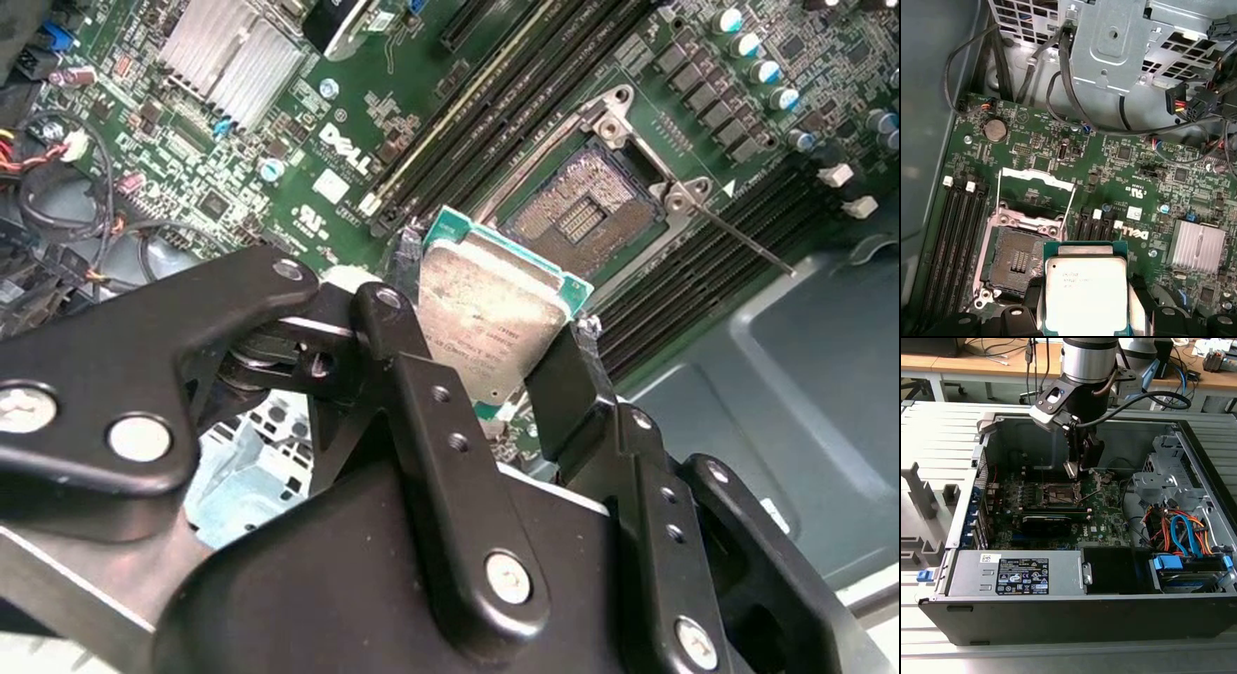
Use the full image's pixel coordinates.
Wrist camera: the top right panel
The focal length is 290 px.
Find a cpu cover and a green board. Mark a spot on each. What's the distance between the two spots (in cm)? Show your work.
Cpu cover: pixel (1037, 176), depth ≈ 27.1 cm
Green board: pixel (1123, 176), depth ≈ 27.5 cm
Offset across the image ≈ 8.1 cm
Depth offset = 27.5 − 27.1 = 0.4 cm
Straight-line distance = √(offset across the image² + depth offset²) = √(8.1² + 0.4²) = 8.1 cm
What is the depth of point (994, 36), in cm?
27.3
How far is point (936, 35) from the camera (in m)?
0.20
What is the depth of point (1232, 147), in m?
0.27
